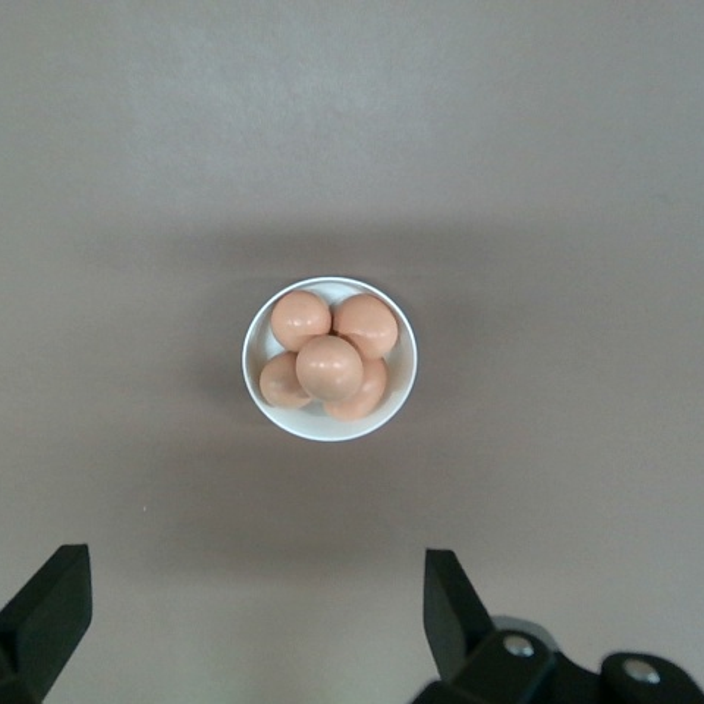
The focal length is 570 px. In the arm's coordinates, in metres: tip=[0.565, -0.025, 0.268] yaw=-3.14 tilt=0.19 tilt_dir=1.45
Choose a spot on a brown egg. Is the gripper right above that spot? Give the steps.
Brown egg: pixel (330, 373)
Going straight down, the gripper lands at: (287, 340)
Gap right in the picture ≈ 0.028 m
Gap up in the picture ≈ -0.015 m
Picture right, in the arm's axes = (cos(yaw), sin(yaw)) = (cos(-3.14), sin(-3.14)) = (-1.000, -0.002)
Picture up, in the arm's axes = (-sin(yaw), cos(yaw)) = (0.002, -1.000)
Move = gap right × picture right + gap up × picture up = 0.028 × (-1.000, -0.002) + (-0.015) × (0.002, -1.000) = (-0.028, 0.015) m
Target = tip + move = (0.565, -0.025) + (-0.028, 0.015) = (0.537, -0.010) m
Length of the move = √((-0.028)² + 0.015²) = 0.032 m
Lined up (within 0.02 m)? 0.032 ≥ 0.02, so no
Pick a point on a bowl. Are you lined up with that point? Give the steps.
Bowl: pixel (307, 421)
Going straight down, the gripper lands at: (287, 340)
Gap right in the picture ≈ 0.013 m
Gap up in the picture ≈ -0.066 m
Picture right, in the arm's axes = (cos(yaw), sin(yaw)) = (cos(-3.14), sin(-3.14)) = (-1.000, -0.002)
Picture up, in the arm's axes = (-sin(yaw), cos(yaw)) = (0.002, -1.000)
Move = gap right × picture right + gap up × picture up = 0.013 × (-1.000, -0.002) + (-0.066) × (0.002, -1.000) = (-0.013, 0.066) m
Target = tip + move = (0.565, -0.025) + (-0.013, 0.066) = (0.552, 0.041) m
Length of the move = √((-0.013)² + 0.066²) = 0.067 m
Lined up (within 0.02 m)? 0.067 ≥ 0.02, so no
